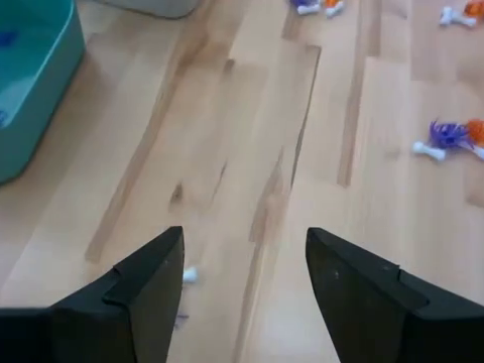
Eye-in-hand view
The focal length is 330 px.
[INFO] distance from fingertips to the small white bone at (420,149): 230 millimetres
